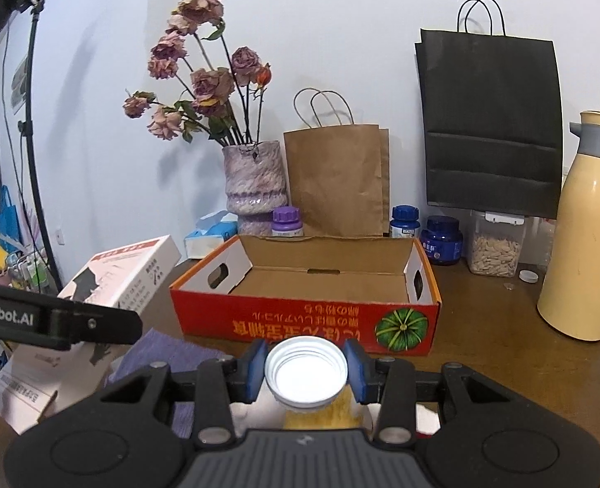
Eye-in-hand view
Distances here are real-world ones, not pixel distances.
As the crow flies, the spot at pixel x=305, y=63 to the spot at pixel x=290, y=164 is 236 millimeters.
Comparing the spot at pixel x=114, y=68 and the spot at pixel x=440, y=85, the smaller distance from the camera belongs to the spot at pixel x=440, y=85.
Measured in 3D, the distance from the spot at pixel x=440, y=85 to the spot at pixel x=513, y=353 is 424 millimeters.
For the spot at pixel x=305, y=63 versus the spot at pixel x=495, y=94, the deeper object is the spot at pixel x=305, y=63.
